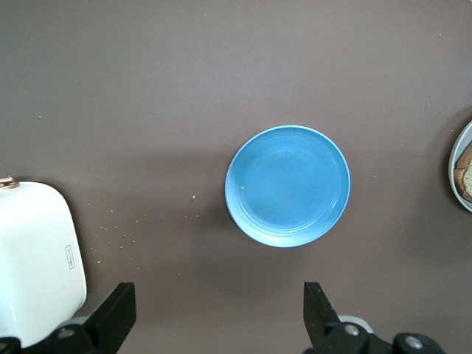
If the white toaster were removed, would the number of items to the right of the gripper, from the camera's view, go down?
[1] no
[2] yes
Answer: [1]
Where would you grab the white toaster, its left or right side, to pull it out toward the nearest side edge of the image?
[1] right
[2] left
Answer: [2]
